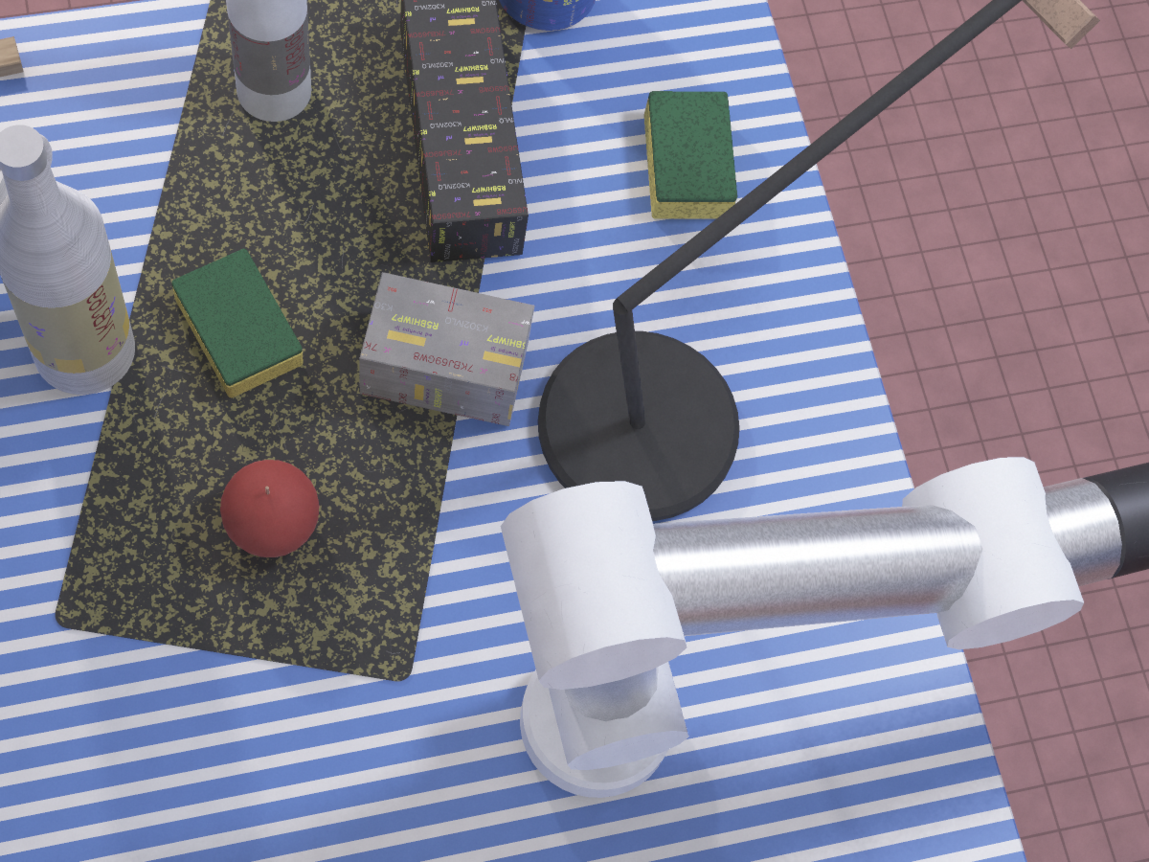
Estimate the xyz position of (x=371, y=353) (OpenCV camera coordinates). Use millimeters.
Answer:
(-149, -56, 1435)

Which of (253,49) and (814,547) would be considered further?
(253,49)

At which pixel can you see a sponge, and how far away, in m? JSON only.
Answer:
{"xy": [689, 154], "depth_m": 1.565}

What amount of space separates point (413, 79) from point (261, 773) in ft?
1.79

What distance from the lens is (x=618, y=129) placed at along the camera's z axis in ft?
5.27

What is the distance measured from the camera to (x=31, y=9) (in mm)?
2477

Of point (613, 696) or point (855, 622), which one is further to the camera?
point (855, 622)

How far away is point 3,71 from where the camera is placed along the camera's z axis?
1.56 meters

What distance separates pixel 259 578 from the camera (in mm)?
1433

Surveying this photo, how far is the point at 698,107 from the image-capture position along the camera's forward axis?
1.58 meters

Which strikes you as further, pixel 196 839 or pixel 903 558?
pixel 196 839

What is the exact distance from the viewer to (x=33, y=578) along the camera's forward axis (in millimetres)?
1419

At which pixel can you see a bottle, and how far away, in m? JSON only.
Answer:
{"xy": [60, 272], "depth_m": 1.299}

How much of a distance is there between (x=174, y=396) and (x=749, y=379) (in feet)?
1.45

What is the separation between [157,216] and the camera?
1.54 meters

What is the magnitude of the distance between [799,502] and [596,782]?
0.916 feet

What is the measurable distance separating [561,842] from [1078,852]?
3.315 feet

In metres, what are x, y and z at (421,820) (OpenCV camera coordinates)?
(-0.107, 0.274, 1.380)

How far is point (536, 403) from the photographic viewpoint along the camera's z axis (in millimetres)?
1509
